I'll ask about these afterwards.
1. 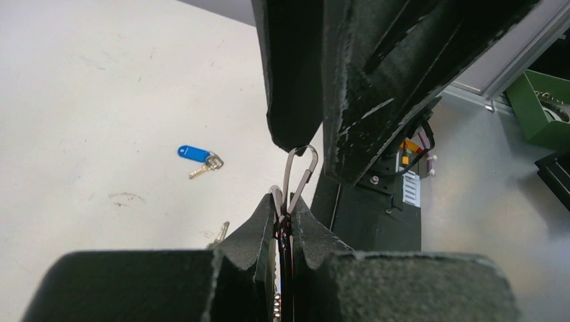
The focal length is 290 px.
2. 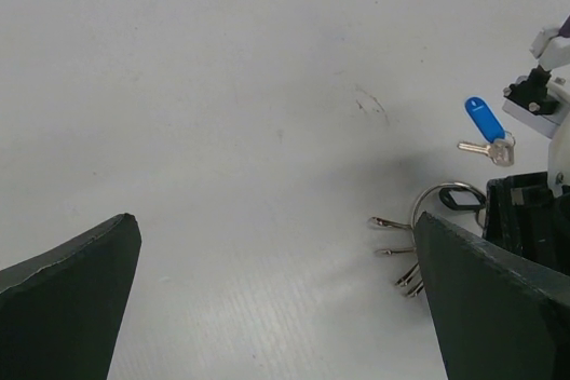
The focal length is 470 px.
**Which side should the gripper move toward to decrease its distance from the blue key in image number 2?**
right

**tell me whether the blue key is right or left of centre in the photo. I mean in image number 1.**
left

